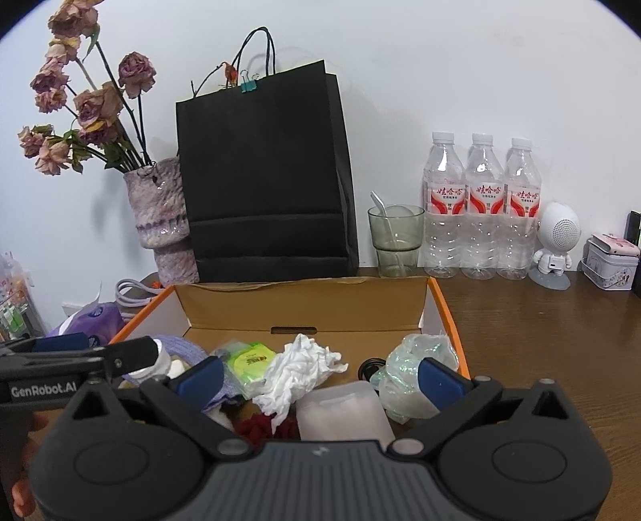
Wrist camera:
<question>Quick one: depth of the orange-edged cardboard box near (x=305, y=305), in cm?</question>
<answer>35.2 centimeters.</answer>
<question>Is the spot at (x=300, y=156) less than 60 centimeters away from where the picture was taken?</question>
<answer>Yes.</answer>
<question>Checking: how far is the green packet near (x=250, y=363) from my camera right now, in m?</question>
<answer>0.272 meters.</answer>
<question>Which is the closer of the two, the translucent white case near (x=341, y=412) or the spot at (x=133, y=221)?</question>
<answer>The translucent white case near (x=341, y=412).</answer>
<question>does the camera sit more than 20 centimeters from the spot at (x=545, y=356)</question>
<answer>Yes.</answer>
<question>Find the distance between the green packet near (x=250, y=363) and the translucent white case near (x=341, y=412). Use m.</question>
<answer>0.107 meters.</answer>
